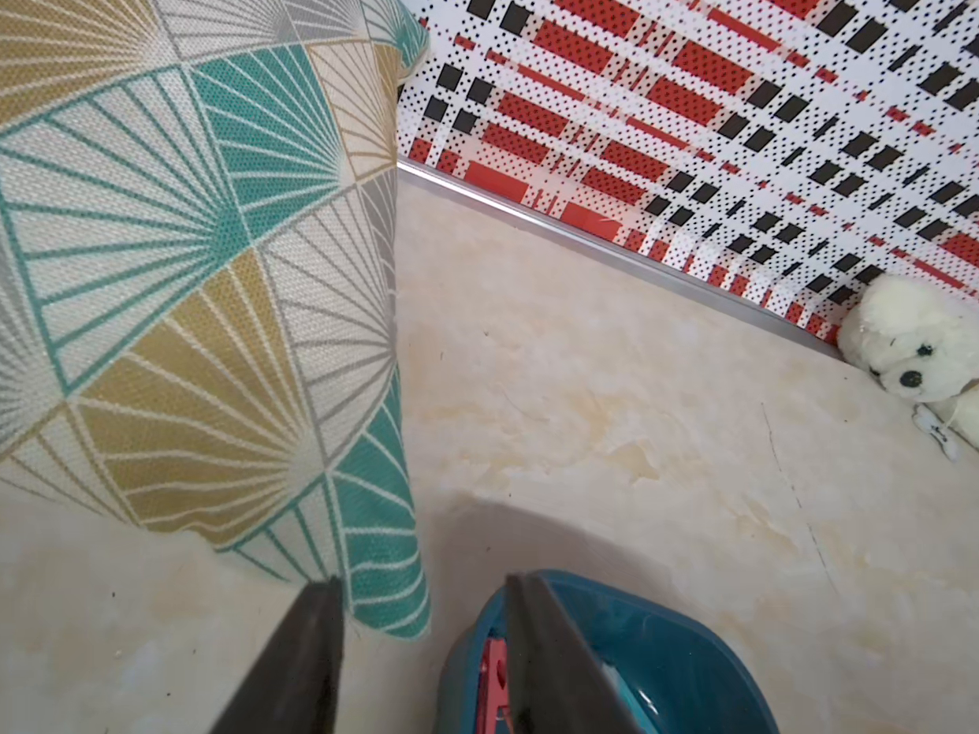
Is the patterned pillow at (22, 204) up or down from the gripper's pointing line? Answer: up
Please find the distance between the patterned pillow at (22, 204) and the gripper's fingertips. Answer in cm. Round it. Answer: 15 cm
